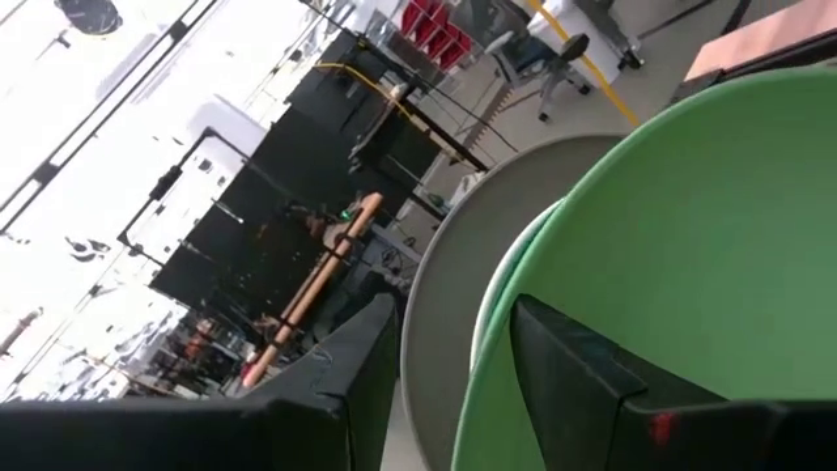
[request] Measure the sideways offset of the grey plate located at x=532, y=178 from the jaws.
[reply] 5.3 centimeters to the right, roughly.
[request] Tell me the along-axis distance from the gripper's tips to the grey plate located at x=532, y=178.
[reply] 14.4 centimeters more.
